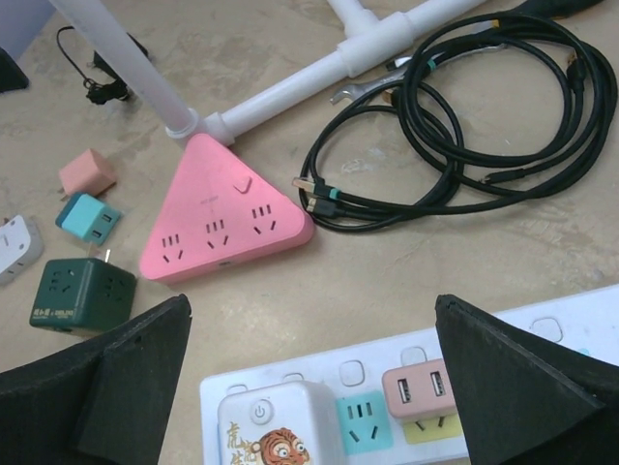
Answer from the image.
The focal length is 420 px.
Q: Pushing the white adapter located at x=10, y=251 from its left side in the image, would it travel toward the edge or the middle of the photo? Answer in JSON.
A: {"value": "the middle"}
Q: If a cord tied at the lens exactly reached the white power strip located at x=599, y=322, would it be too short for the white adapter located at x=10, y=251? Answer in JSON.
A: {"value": "yes"}
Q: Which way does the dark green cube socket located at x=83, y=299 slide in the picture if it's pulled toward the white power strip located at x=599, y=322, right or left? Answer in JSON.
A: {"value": "right"}
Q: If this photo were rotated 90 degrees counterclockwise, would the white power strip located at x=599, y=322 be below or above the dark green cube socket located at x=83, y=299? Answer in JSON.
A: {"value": "above"}
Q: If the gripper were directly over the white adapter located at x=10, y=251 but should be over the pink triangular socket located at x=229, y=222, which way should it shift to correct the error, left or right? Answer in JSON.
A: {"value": "right"}
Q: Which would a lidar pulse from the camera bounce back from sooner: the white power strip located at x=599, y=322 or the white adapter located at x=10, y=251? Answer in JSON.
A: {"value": "the white power strip"}
